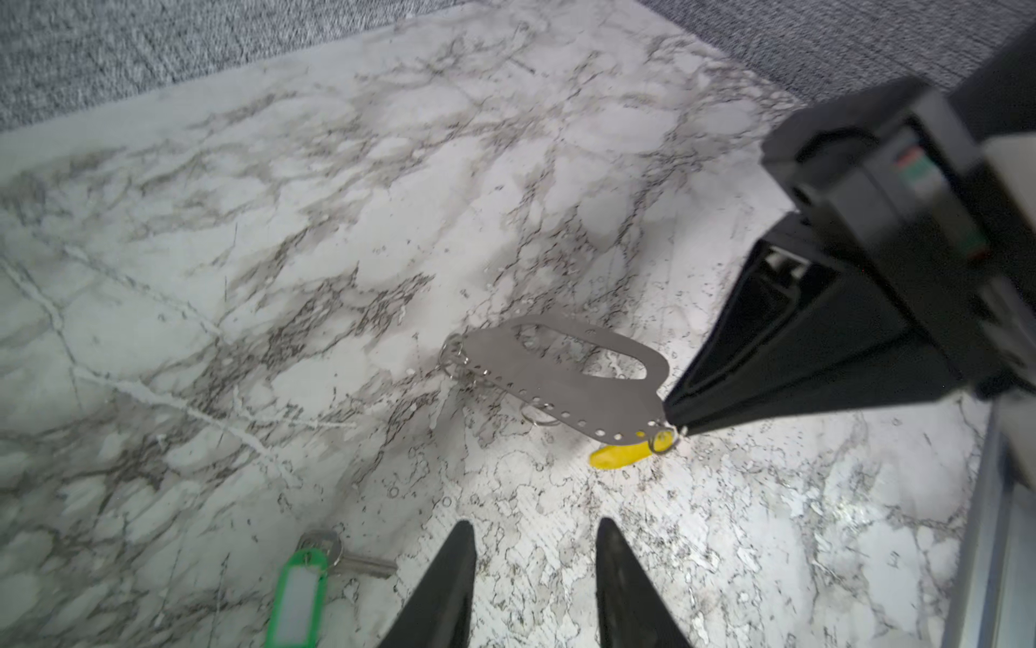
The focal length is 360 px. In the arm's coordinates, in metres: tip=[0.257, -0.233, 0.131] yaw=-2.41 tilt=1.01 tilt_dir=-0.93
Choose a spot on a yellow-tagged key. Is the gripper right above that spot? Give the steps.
Yellow-tagged key: pixel (634, 453)
Going straight down, the gripper lands at: (499, 555)
Gap right in the image ≈ 0.061 m
Gap up in the image ≈ 0.039 m
Image right, in the arm's axes = (cos(yaw), sin(yaw)) = (cos(-2.41), sin(-2.41)) = (-0.744, -0.668)
Image up, in the arm's axes = (-sin(yaw), cos(yaw)) = (0.668, -0.744)
Move = gap right * image right + gap up * image up = 0.061 * (-0.744, -0.668) + 0.039 * (0.668, -0.744) = (-0.019, -0.070) m
Target = tip + move = (0.257, -0.233) + (-0.019, -0.070) = (0.238, -0.303) m
Length of the move = sqrt((-0.019)^2 + (-0.070)^2) = 0.073 m
Lined up (within 0.02 m)? 0.073 >= 0.02, so no
